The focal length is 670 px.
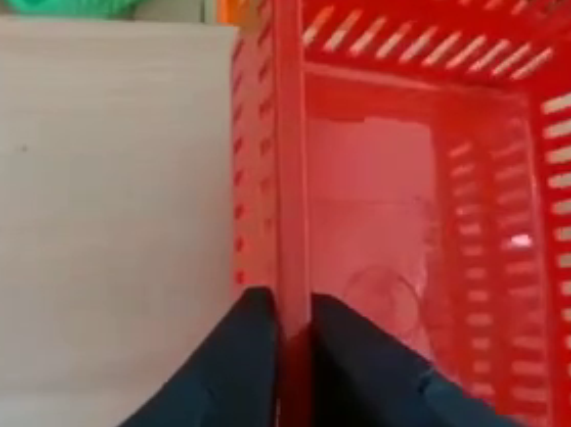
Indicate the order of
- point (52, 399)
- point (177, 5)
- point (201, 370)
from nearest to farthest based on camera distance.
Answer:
point (201, 370) → point (52, 399) → point (177, 5)

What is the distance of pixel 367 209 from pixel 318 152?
19 mm

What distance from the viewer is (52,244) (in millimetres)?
178

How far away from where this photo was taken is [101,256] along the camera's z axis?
180 mm

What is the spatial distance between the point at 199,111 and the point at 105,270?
5.7cm

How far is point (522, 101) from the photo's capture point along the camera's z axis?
191mm

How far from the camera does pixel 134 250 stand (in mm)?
183

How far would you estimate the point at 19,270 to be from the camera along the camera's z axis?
173 mm

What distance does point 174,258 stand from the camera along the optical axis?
185mm

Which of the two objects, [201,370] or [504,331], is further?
[504,331]

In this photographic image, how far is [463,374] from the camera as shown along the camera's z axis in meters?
0.173

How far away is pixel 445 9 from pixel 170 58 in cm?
8.6

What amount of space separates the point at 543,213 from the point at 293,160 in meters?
0.111

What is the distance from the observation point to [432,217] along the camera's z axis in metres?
0.176

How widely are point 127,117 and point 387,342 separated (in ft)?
0.433

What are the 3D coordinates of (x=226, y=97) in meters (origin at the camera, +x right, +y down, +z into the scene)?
(-0.019, -0.036, 0.204)

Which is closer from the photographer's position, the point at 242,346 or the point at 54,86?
the point at 242,346

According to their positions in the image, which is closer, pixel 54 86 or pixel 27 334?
pixel 27 334

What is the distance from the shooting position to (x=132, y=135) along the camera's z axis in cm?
19.3

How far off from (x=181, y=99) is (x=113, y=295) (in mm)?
63

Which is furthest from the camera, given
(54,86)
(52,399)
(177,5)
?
(177,5)

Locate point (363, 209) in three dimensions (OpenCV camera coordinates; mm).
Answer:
(19, -1, 169)

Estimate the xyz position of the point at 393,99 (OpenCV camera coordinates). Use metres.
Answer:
(0.028, -0.030, 0.178)
